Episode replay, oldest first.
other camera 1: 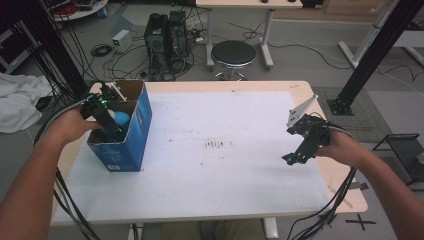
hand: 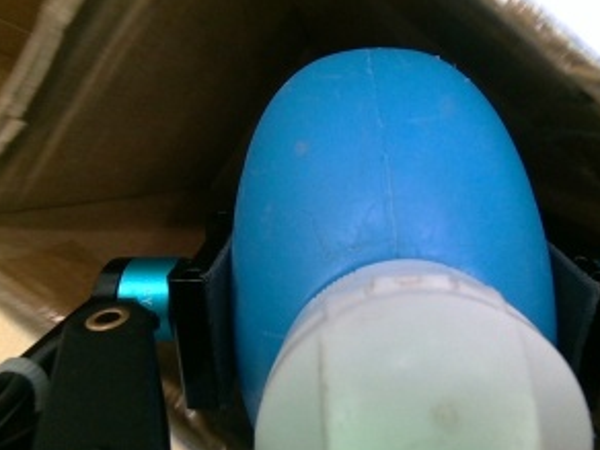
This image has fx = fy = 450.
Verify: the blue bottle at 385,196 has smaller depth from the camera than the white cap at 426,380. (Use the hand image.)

no

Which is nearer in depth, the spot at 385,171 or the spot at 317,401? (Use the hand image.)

spot at 317,401

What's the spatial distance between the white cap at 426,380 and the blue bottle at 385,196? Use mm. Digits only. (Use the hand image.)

35

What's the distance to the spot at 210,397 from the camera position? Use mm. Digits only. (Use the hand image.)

86

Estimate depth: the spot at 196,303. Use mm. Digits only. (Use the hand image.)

81

